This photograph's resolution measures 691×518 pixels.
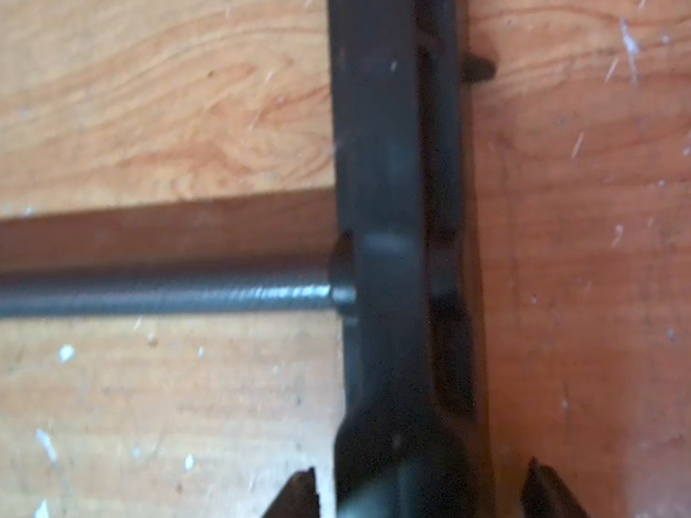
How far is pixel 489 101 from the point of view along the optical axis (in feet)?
0.316

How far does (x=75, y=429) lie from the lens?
0.145 meters

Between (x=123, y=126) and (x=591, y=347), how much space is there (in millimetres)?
132

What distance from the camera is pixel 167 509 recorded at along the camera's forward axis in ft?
0.440

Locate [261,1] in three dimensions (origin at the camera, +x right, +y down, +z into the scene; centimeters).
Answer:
(-2.0, -6.2, 11.7)

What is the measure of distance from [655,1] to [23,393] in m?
0.193

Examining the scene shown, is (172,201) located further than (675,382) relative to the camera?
Yes

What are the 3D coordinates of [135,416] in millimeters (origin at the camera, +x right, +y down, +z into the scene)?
(-56, 40, 137)

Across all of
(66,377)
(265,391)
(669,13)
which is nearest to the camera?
(669,13)

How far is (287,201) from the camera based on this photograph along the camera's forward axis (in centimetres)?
11.7

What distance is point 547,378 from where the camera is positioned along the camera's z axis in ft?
0.309

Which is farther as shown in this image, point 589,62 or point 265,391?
point 265,391

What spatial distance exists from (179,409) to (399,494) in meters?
0.074

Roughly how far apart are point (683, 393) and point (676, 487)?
0.019 meters

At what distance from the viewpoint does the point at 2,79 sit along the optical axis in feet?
0.494

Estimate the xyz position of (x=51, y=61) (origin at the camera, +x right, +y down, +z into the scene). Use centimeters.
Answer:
(-8.3, -5.4, 14.3)

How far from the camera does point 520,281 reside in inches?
3.76

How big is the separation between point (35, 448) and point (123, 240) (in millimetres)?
65

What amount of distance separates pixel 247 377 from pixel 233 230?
0.117 feet

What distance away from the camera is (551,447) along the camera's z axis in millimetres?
95

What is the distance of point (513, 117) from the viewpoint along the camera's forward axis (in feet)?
0.310

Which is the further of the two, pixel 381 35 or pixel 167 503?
pixel 167 503

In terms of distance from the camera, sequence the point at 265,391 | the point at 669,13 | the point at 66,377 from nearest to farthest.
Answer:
the point at 669,13, the point at 265,391, the point at 66,377
